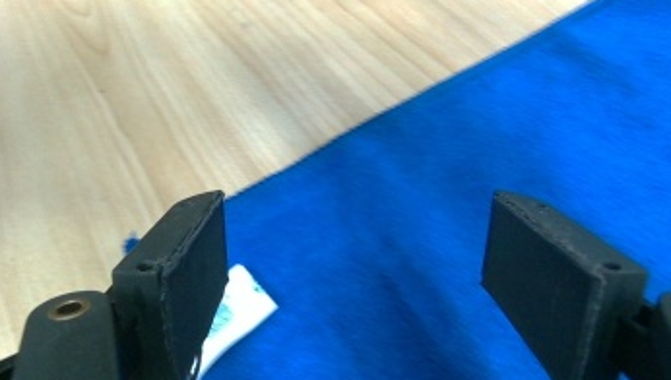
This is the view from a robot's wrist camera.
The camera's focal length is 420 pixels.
> Report the depth value at the label at pixel [243, 313]. Report lengths in mm. Number only.
140
> Which of the two, the spot at [472, 28] or the cloth at pixel [495, 154], is further from the camera?
spot at [472, 28]
> Give the depth of the spot at [390, 74] relative to the camera. Report lengths in mm. Number only.
201
> What distance separates the spot at [241, 177] from the camera in mm? Number only.
175
> Under 210 millimeters from the camera, the spot at [20, 247]?
Yes
> How far off is the spot at [635, 4] from whoever took this picture in mm? Number only.
215
